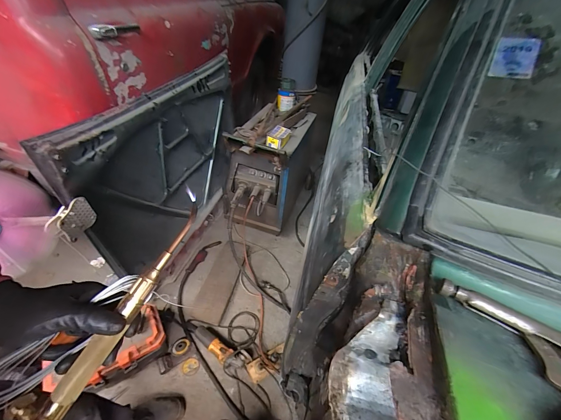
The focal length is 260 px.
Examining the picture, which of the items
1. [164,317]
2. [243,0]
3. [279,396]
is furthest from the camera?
[243,0]

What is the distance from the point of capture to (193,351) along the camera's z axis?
3.869ft

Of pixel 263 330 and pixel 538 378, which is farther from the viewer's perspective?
pixel 263 330

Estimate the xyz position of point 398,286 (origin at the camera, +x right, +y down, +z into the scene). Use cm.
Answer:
(14.1, 9.1, 31.4)

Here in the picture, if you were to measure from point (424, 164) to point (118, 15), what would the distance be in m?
1.13

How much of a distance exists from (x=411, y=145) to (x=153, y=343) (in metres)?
1.14

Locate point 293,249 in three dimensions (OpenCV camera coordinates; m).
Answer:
(0.081, 0.249, 1.646)

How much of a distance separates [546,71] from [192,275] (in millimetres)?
1518

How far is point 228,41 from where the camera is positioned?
160.6cm

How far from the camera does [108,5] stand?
892 mm

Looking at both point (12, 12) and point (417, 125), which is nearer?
point (417, 125)

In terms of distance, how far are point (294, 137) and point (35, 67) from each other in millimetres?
1025

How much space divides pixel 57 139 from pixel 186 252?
89.6 centimetres

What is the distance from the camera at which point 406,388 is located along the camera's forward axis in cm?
23.8

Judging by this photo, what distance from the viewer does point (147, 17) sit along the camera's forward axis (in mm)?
1013

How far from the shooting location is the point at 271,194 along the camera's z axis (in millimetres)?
1491

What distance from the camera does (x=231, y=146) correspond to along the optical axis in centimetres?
128.9

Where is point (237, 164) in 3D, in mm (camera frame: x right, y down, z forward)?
(-237, -247, 1434)

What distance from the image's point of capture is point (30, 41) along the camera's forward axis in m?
0.74

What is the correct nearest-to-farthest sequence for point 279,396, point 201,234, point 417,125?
point 417,125
point 279,396
point 201,234

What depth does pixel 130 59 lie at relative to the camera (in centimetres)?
96.7

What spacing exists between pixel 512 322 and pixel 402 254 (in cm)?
11.4
